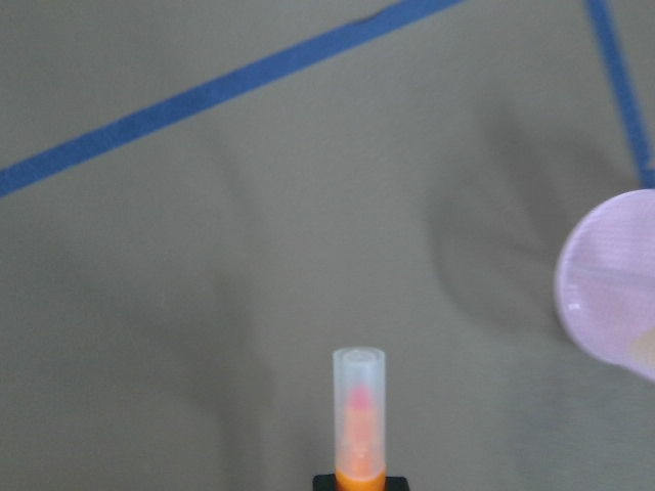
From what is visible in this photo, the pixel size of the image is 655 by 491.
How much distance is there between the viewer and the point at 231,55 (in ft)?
0.655

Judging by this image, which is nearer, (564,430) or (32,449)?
(32,449)

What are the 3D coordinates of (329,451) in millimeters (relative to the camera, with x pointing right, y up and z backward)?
(1, -94, -219)

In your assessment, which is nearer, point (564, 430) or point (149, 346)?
point (149, 346)

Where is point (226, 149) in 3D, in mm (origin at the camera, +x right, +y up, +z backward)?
(-43, 42, -203)

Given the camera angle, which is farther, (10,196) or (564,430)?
(564,430)

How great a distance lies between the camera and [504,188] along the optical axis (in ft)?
0.708

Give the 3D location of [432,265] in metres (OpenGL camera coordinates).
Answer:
(0.048, -0.008, -0.216)

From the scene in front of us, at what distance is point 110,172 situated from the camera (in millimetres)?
200

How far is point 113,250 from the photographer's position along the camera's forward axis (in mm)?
203

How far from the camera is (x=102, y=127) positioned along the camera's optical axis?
0.648 feet

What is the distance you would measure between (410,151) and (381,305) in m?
0.070

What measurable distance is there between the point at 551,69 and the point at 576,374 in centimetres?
14.3

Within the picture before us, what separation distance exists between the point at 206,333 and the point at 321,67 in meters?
0.126

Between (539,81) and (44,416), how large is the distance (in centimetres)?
26.5

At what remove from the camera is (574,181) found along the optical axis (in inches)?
8.61

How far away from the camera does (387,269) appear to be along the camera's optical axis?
0.214 meters

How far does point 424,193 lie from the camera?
0.213m

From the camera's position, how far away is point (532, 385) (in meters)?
0.225

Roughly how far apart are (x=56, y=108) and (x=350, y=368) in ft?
0.521
